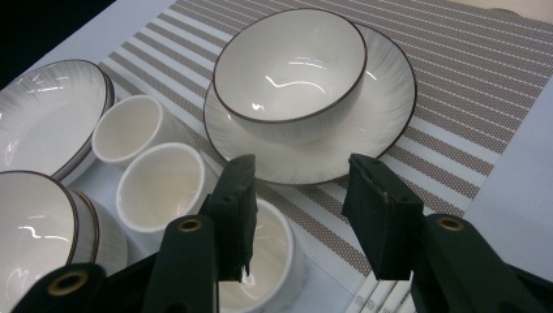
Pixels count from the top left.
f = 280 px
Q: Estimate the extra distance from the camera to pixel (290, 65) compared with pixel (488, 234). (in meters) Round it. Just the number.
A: 0.07
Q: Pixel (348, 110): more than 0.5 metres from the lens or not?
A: No.
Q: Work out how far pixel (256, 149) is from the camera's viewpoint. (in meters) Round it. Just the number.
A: 0.25
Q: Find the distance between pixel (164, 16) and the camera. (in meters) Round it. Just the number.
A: 0.41
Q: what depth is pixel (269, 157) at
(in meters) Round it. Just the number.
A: 0.25
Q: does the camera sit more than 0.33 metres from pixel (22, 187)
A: No.
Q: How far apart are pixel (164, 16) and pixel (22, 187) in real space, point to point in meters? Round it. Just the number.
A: 0.31
